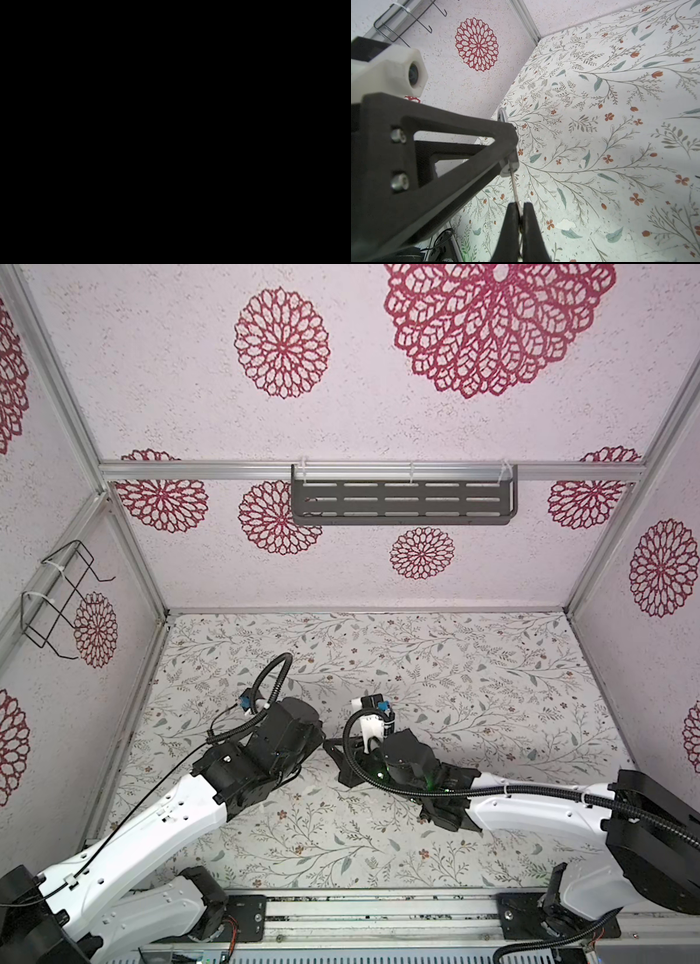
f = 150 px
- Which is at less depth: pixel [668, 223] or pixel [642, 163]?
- pixel [668, 223]
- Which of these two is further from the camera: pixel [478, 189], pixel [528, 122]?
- pixel [528, 122]
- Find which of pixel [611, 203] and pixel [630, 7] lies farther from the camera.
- pixel [630, 7]
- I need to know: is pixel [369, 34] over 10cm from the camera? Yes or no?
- yes
